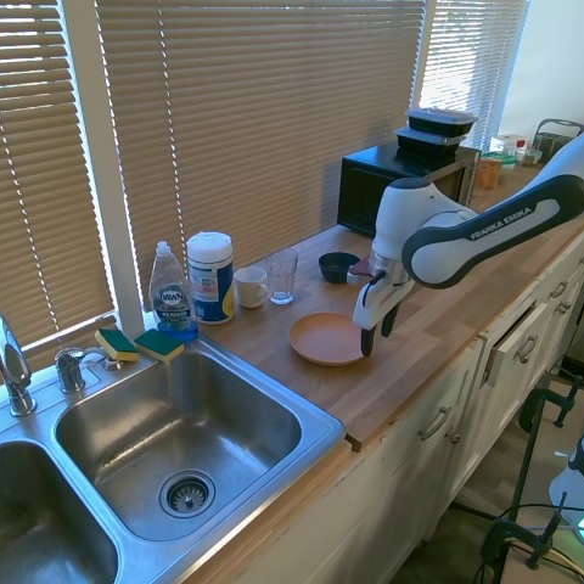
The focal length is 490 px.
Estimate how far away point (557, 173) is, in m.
0.648
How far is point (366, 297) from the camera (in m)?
0.868
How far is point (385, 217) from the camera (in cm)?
84.4
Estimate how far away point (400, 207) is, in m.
0.818
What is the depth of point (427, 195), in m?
0.807
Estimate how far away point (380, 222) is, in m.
0.858
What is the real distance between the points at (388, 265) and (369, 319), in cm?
10.2
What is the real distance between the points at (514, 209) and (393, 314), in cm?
38.3
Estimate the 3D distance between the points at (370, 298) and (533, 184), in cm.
30.9
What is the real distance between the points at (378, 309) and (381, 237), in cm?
13.3
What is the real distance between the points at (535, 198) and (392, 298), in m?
0.334
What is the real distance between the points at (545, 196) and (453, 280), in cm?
16.7
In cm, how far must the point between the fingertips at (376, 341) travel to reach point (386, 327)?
4.1
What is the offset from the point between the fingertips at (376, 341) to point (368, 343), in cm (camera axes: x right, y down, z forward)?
-3.0, 0.0, -5.1
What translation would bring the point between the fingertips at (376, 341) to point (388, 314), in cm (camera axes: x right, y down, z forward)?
2.6, -5.6, 0.1
